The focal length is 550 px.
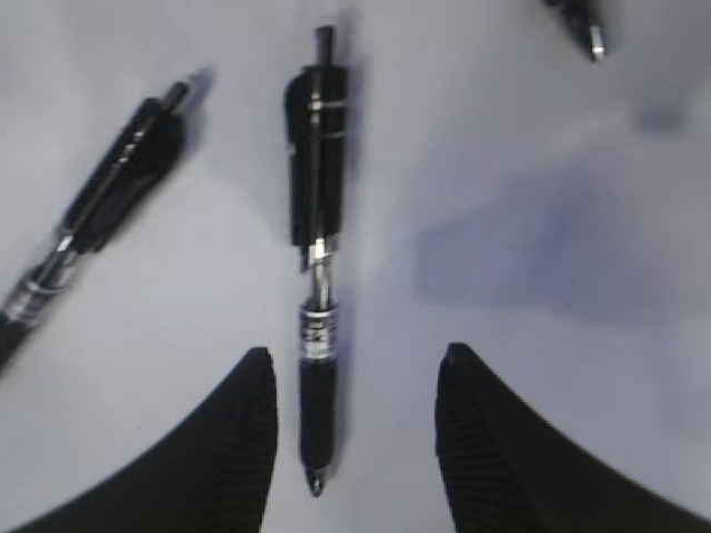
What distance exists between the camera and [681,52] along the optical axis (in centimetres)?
12.5

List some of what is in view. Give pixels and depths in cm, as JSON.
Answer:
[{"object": "black pen", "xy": [317, 335], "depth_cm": 16.1}]

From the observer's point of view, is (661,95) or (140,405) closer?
(661,95)

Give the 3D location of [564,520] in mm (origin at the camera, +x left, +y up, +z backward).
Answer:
(-23, -28, -62)

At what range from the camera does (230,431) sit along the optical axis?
3.34 inches

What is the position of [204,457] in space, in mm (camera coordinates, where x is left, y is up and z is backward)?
(21, -26, -78)

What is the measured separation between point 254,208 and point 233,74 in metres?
0.037

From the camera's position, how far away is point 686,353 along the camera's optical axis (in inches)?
6.17

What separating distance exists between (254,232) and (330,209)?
28mm

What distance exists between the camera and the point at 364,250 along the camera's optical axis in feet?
0.516

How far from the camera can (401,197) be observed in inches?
5.87

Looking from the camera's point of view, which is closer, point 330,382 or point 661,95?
point 661,95

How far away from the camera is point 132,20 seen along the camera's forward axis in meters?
0.141

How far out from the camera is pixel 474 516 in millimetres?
94

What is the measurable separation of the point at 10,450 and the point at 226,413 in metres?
0.172

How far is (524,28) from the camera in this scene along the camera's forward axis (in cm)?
12.8

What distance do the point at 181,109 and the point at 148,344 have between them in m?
0.080
